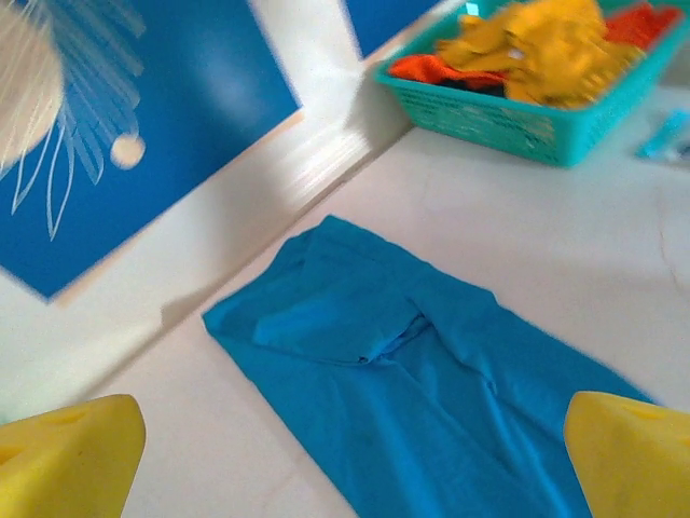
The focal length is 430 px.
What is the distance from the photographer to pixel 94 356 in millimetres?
565

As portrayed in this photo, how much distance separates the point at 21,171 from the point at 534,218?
567mm

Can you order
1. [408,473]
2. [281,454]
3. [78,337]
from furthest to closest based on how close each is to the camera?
[78,337] → [281,454] → [408,473]

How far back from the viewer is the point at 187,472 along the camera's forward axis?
436 mm

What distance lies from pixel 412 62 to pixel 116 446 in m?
0.634

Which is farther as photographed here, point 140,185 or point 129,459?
point 140,185

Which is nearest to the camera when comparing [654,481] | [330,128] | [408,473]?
[654,481]

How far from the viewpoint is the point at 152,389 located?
52.8cm

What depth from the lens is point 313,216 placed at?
2.128 feet

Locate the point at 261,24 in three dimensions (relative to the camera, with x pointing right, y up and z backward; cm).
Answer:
(-10.6, 29.5, -53.0)

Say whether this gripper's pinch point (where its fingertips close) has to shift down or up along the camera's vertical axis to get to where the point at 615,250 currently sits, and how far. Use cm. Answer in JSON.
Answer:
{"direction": "up", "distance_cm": 4.3}

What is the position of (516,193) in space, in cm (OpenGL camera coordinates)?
(21.5, 8.1, -53.0)

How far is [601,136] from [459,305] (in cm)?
29.0

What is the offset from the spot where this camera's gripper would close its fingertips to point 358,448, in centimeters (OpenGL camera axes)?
(1.0, -13.8, -29.1)

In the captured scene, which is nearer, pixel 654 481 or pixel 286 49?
pixel 654 481

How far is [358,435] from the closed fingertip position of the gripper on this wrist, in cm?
32.5

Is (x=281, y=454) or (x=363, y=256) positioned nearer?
(x=281, y=454)

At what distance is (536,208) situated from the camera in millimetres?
503

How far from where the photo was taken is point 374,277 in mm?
503

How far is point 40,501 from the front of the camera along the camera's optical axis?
66mm

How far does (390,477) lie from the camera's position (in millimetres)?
358

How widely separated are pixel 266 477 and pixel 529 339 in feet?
0.924

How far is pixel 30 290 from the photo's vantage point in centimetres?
49.0

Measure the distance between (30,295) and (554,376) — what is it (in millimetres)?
568

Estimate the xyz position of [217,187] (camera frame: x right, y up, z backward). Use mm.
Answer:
(-176, 98, -581)

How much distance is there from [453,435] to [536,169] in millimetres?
357

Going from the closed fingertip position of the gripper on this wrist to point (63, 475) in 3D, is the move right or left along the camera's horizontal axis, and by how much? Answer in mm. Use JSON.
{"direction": "left", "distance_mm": 49}
